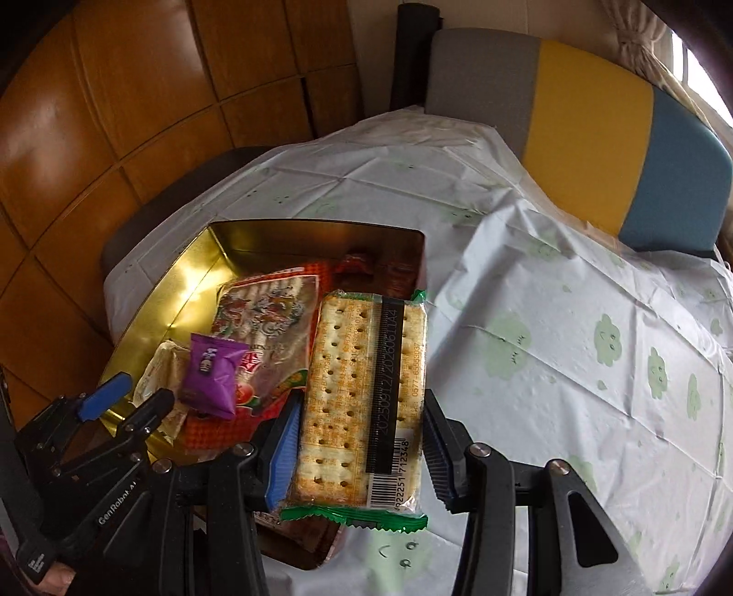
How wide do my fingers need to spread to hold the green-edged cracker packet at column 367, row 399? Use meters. Roughly 0.045 m.
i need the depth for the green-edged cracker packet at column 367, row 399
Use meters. Roughly 0.103 m.
